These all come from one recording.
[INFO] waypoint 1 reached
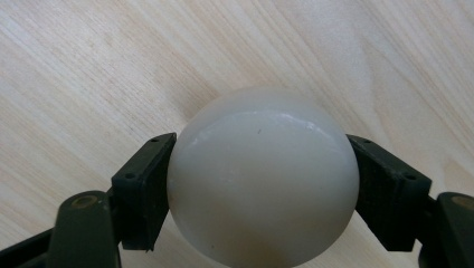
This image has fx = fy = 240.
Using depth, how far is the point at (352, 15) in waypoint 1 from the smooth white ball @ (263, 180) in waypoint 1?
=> 9.7 cm
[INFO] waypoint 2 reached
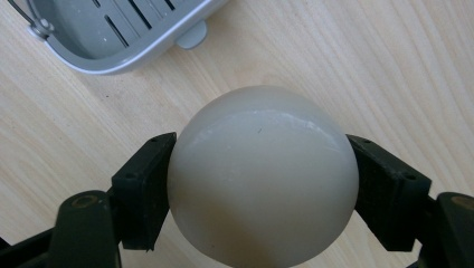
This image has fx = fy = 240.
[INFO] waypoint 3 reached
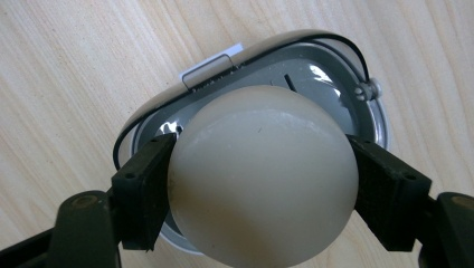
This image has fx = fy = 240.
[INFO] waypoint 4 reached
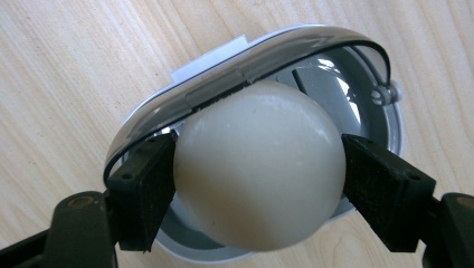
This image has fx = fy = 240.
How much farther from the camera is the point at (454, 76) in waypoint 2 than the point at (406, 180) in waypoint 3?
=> 12.4 cm
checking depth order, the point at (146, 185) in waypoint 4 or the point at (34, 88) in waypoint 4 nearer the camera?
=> The point at (146, 185) in waypoint 4
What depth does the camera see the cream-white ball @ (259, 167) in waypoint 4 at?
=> 7.5 cm
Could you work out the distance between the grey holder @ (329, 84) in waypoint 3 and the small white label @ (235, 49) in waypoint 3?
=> 6.7 cm
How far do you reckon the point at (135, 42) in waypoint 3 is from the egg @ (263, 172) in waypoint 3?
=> 13.0 cm
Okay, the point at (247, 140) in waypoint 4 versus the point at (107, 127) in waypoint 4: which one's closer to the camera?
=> The point at (247, 140) in waypoint 4
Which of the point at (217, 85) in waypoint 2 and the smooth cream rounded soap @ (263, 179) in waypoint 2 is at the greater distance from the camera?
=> The point at (217, 85) in waypoint 2
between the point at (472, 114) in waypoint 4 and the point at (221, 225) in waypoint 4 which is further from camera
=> The point at (472, 114) in waypoint 4
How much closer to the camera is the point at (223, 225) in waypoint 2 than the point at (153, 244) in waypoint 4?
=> 9.2 cm
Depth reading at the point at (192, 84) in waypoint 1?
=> 12.5 cm
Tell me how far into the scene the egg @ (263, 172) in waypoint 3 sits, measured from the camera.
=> 7.4 cm
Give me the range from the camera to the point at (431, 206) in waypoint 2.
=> 6.7 cm
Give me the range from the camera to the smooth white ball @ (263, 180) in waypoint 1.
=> 7.3 cm
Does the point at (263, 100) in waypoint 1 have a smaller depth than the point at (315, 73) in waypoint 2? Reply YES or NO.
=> YES
